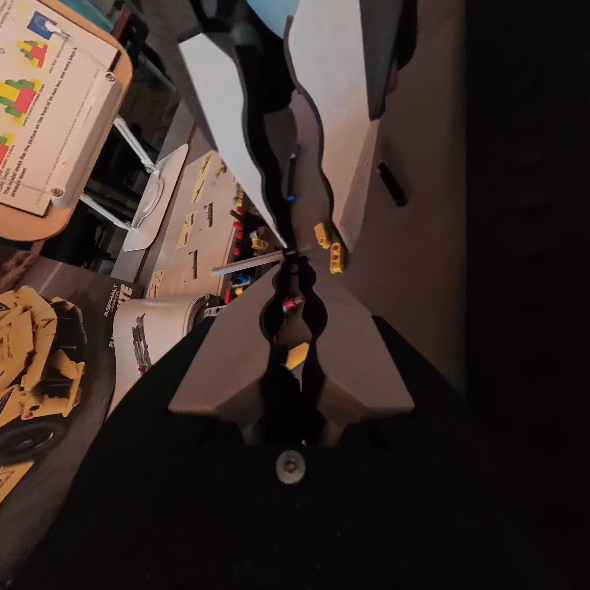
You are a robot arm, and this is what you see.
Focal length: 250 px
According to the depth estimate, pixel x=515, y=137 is 12.1 centimeters from the camera.
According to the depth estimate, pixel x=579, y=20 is 11.7 centimeters from the camera.
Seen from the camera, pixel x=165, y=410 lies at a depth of 6.4 centimeters.
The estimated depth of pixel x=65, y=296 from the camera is 32.6 centimeters.
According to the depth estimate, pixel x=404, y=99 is 19.6 centimeters from the camera.
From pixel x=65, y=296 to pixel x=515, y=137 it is 46.6 centimeters.
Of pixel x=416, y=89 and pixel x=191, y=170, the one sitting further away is pixel x=191, y=170.
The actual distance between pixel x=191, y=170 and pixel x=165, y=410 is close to 45.7 centimeters.
